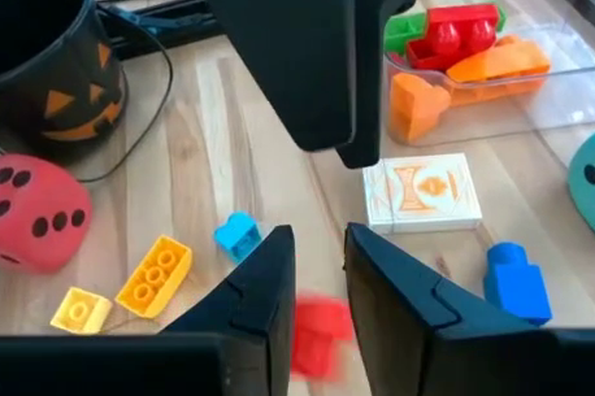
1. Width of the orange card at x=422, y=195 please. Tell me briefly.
About 9.2 centimeters.
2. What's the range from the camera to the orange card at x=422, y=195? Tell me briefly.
It's about 35.7 centimeters away.
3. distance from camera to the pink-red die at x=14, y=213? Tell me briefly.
Maybe 32.9 centimeters.
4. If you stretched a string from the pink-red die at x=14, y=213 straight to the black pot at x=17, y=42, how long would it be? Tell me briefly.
Estimated: 23.5 centimeters.
